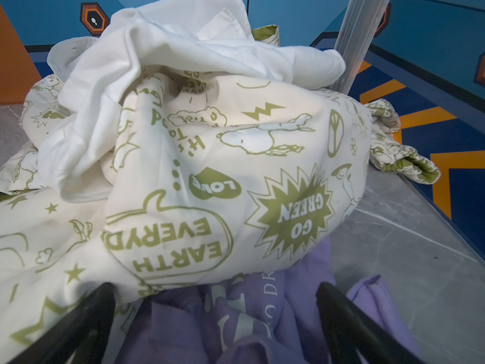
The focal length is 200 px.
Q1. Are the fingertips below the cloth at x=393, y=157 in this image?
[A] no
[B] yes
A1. [B]

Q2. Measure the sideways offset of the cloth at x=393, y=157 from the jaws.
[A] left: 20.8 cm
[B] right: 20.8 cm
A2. [B]

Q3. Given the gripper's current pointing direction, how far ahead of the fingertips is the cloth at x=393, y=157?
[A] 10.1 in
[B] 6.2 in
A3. [B]

